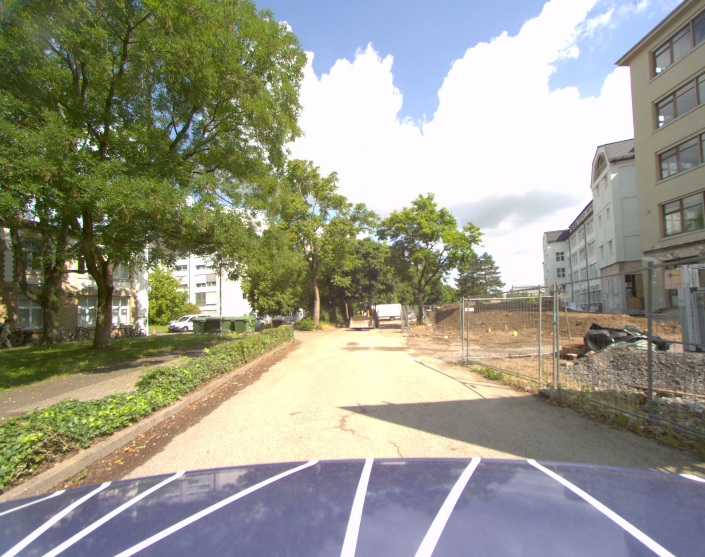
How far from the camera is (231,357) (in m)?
8.26

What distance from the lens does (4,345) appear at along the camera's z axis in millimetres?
17012

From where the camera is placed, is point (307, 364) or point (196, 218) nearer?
point (196, 218)

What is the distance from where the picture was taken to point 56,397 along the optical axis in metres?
6.49

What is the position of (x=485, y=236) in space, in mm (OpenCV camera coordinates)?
(11058, -3478, 25822)

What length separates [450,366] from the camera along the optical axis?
957 cm

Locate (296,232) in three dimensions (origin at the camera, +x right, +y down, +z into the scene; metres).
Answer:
(-4.10, -3.36, 24.15)

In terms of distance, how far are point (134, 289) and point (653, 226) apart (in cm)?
4037

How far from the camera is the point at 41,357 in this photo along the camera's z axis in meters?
12.4

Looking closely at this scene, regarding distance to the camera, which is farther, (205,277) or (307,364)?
(205,277)

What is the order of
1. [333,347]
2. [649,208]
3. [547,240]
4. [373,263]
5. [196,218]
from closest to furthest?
[196,218] < [333,347] < [649,208] < [373,263] < [547,240]

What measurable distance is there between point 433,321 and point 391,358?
19.8 metres

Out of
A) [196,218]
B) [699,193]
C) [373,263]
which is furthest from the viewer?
[373,263]

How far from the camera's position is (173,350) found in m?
13.7

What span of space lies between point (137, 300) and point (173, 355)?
17.5 metres

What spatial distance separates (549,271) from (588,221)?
23.0 meters

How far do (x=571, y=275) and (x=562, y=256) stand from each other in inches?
196

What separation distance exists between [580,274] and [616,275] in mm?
33916

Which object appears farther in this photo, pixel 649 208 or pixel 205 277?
pixel 205 277

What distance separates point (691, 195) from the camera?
66.0ft

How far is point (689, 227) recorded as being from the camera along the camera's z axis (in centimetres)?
2332

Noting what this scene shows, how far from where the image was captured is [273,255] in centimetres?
1194

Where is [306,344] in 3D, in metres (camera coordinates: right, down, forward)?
(-2.44, 3.59, 16.92)
